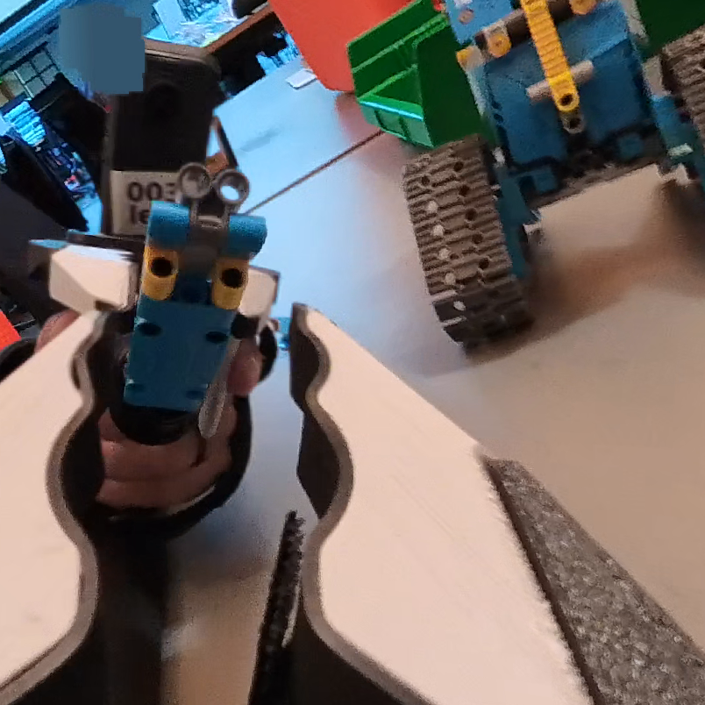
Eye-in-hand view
[INFO] deeper of the point at [60, 362] and the point at [343, 529]: The point at [60, 362]
[INFO] the point at [509, 472] depth (from camera): 9.7cm
[INFO] the point at [373, 503] depth estimate: 8.9cm
[INFO] distant one of the point at [564, 530], the point at [220, 381]: The point at [220, 381]
